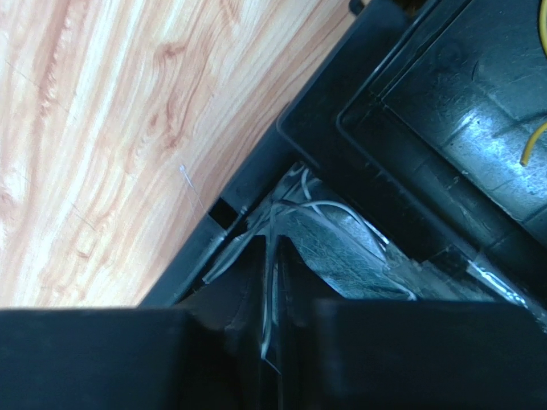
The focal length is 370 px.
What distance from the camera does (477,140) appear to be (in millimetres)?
136

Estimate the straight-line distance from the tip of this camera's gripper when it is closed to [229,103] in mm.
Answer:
71

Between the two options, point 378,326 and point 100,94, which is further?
point 100,94

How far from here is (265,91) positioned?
0.164 m

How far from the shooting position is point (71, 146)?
22.3cm

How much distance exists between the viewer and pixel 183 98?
18.2cm

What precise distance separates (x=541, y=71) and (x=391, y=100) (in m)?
0.048

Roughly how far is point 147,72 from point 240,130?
0.058 m

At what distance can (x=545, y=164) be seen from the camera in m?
0.131

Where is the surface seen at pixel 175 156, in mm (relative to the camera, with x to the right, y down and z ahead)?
(-52, -26, 196)

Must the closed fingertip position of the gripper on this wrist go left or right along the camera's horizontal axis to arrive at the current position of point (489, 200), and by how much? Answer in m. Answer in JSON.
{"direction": "right", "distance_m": 0.086}

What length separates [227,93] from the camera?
0.172 meters

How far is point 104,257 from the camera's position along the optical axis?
249 mm

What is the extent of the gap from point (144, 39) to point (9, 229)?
0.201 m

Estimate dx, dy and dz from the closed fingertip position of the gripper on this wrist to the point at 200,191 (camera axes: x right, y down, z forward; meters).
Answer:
(-0.037, -0.024, 0.049)

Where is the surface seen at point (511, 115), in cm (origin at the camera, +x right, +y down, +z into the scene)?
(8.4, -3.2, 12.9)

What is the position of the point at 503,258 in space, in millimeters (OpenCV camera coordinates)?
(91, 21, 145)

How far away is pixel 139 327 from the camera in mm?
34

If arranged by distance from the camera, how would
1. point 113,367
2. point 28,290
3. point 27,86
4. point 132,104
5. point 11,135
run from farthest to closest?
point 28,290 > point 11,135 > point 27,86 > point 132,104 > point 113,367

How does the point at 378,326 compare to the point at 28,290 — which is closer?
the point at 378,326

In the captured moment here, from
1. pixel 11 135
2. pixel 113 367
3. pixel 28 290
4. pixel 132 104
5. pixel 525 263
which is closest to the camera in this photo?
pixel 113 367

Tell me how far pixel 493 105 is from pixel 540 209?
4.4 centimetres

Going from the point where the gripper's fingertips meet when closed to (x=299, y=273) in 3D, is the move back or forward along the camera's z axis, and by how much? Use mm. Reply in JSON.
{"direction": "back", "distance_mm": 48}

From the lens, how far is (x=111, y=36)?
18.5 cm

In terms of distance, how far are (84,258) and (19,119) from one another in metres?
0.101

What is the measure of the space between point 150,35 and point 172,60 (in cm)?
1.7
